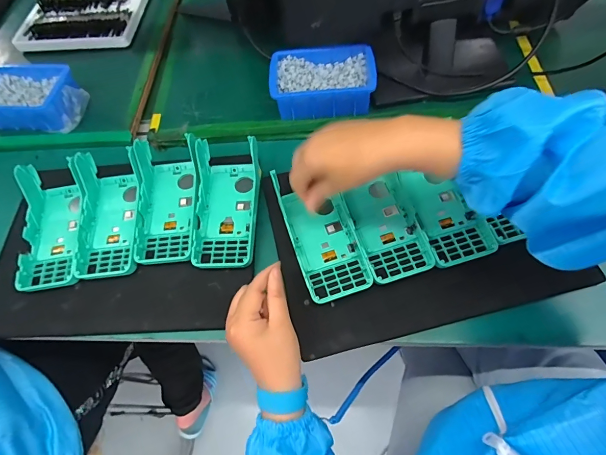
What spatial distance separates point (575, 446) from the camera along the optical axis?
24.4 cm

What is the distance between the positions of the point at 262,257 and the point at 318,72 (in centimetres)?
29.3

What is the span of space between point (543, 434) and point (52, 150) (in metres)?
0.714

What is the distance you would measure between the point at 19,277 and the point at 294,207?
1.171 ft

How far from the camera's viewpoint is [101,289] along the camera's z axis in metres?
0.446

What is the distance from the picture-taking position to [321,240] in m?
0.440

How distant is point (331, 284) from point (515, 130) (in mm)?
244

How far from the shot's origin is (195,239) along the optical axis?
17.58 inches

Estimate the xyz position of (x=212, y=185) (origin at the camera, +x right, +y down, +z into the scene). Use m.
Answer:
(-0.125, -0.059, 0.493)

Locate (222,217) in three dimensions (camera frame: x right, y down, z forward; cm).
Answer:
(-10.6, -1.4, 46.9)

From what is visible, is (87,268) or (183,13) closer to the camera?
(87,268)

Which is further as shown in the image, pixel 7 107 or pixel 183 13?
pixel 183 13

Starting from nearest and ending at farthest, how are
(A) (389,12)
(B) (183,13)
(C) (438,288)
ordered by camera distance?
(C) (438,288)
(A) (389,12)
(B) (183,13)

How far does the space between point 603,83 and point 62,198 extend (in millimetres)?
796

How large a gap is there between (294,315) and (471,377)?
31.3cm

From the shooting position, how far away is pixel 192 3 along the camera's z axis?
0.688 m

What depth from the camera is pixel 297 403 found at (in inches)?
14.22

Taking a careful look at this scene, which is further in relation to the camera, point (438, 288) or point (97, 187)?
point (97, 187)

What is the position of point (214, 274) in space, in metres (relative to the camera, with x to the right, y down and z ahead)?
(-0.108, 0.057, 0.434)

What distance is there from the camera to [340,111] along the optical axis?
517 millimetres

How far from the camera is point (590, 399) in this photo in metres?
0.262

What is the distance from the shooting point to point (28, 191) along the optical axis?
0.481 metres

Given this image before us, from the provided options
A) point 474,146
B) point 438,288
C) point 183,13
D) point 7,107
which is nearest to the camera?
point 474,146
